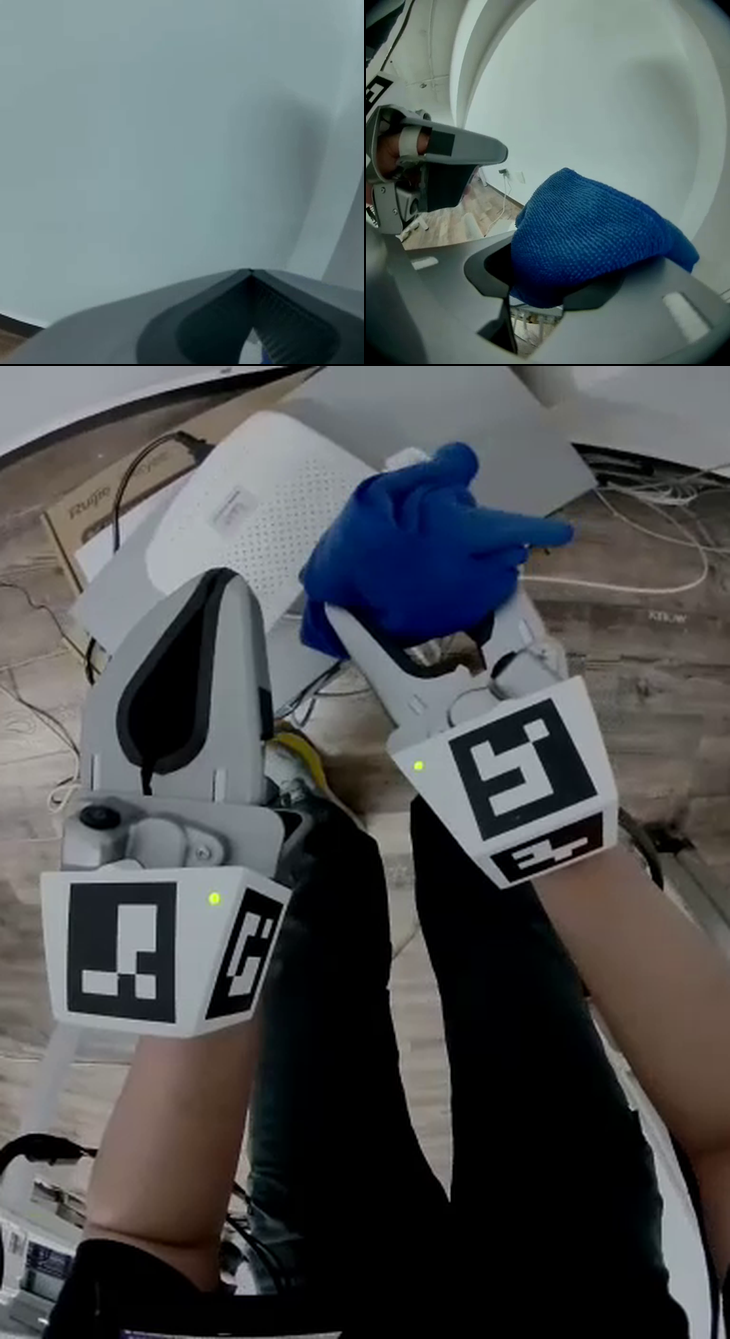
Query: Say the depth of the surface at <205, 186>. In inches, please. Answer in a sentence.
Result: In camera coordinates, the surface at <205, 186> has a depth of 15.4 in.
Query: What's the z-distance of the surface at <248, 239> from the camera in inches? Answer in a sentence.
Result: The camera is separated from the surface at <248, 239> by 16.8 in.
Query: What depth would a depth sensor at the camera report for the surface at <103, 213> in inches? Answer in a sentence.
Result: As far as I can tell, the surface at <103, 213> is 15.8 in from the camera.
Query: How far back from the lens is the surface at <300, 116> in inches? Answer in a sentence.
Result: Measured from the camera, the surface at <300, 116> is 13.9 in away.
